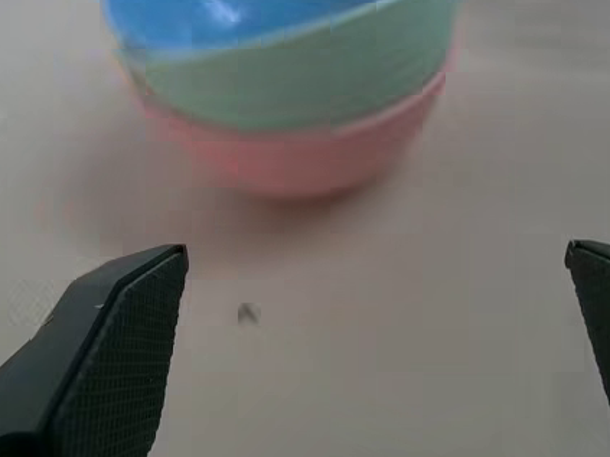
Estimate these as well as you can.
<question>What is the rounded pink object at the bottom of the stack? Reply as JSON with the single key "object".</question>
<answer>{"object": "bowl"}</answer>
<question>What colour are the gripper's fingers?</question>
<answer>The gripper's fingers are black.</answer>
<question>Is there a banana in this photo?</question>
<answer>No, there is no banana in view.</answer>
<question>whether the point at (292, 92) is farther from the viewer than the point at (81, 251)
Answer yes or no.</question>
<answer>no</answer>
